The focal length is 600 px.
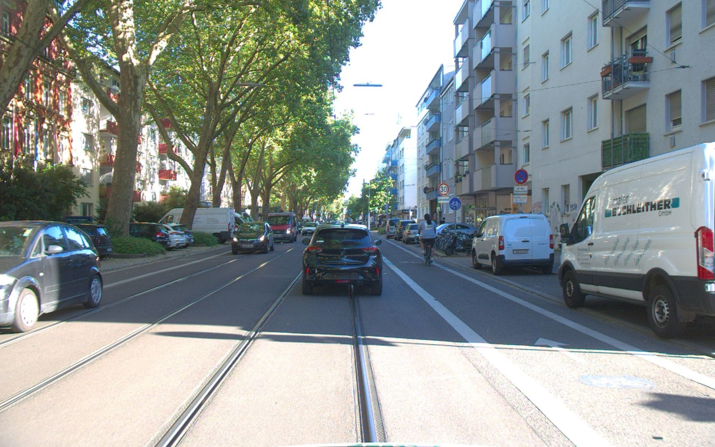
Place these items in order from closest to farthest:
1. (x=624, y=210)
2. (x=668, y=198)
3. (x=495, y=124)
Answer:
(x=668, y=198) → (x=624, y=210) → (x=495, y=124)

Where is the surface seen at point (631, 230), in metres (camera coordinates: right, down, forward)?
(4.13, 0.16, 9.29)

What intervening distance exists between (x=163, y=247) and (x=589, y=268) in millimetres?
22976

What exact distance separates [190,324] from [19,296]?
2.28 metres

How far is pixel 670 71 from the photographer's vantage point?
20.1m

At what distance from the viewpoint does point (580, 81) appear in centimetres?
2714

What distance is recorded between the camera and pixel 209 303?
11.2m

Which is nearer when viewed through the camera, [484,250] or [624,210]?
[624,210]

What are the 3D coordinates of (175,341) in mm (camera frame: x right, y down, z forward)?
(-2398, 1477, 7659)

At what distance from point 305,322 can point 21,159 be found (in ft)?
106

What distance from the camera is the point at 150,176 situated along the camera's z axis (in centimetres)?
6639

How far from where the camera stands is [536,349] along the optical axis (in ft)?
24.0

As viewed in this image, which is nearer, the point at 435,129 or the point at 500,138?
the point at 500,138

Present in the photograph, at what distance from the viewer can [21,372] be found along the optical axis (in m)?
6.14

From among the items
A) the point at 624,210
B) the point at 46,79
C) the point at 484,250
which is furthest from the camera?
the point at 46,79

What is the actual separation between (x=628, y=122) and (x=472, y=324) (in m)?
17.4

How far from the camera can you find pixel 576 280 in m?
11.5

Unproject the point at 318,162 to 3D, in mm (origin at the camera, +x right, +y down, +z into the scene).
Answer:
(-5465, -6680, 73432)

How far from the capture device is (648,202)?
8.82 meters

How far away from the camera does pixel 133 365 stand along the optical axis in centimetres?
642

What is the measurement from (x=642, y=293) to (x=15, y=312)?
898 cm

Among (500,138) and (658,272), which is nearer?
(658,272)

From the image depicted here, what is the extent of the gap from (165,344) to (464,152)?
40.9m
